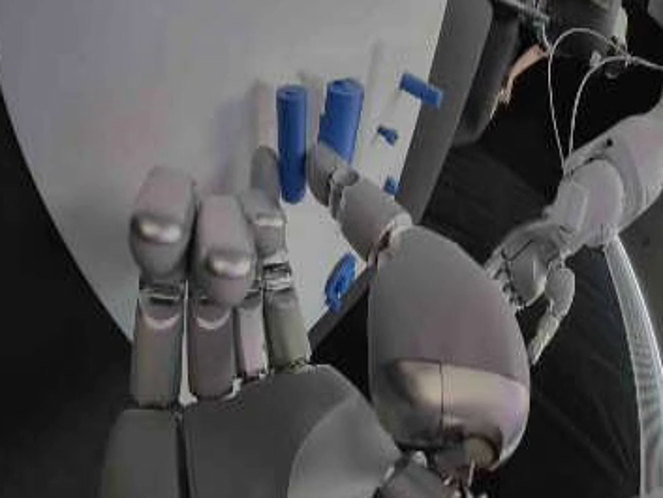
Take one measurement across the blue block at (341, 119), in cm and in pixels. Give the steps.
Real size ≈ 2.4 cm
Edge pixels: (322, 116), (359, 123)
Size in pixels = sqrt((359 - 322)^2 + (123 - 116)^2) = 38 px
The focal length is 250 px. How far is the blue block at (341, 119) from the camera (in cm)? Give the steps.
Distance = focal length * real size / size in pixels = 250 * 2.4 / 38 = 15.8 cm
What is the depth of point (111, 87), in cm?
7.4
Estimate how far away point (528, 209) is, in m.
1.93
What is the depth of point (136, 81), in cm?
8.0
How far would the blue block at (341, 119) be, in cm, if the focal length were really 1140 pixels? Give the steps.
Distance = focal length * real size / size in pixels = 1140 * 2.4 / 38 = 72.0 cm
